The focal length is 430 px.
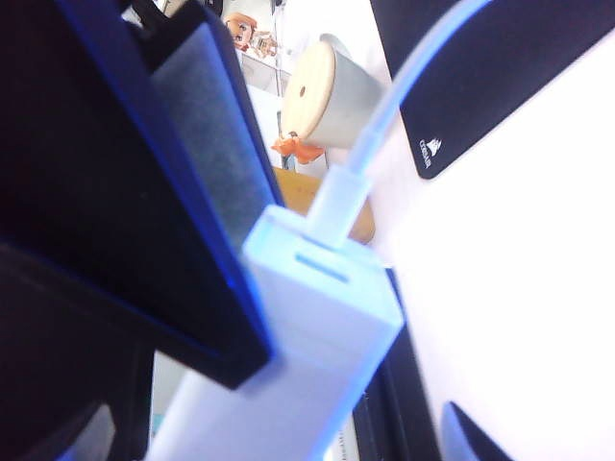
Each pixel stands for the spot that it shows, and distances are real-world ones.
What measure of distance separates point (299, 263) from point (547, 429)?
0.247m

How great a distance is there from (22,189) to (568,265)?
27.6 cm

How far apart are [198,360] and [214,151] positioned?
0.207 feet

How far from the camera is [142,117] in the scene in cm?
6.2

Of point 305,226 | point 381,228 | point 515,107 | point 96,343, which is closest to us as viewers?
point 305,226

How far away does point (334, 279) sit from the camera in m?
0.078

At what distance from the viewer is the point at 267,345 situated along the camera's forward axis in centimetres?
7.3

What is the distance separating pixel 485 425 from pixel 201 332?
0.277 m

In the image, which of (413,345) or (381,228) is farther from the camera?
(381,228)

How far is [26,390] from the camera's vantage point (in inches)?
11.94

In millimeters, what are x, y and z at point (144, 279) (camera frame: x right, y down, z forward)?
(-26, 7, 67)

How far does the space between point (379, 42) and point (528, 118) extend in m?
0.236

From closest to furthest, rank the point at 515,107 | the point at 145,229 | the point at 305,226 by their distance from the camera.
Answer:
the point at 145,229
the point at 305,226
the point at 515,107

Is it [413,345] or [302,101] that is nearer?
[413,345]

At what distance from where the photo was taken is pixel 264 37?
632mm

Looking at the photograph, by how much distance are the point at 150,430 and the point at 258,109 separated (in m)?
0.356

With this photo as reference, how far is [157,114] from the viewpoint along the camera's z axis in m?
0.067

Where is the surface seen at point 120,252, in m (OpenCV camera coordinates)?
(-0.029, 0.003, 0.064)

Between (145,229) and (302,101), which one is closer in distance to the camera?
(145,229)

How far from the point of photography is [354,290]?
0.077m

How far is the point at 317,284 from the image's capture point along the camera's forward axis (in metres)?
0.074

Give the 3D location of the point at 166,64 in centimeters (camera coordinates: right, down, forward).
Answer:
(-3.9, -4.4, 11.6)

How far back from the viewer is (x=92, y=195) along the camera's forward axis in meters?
0.061
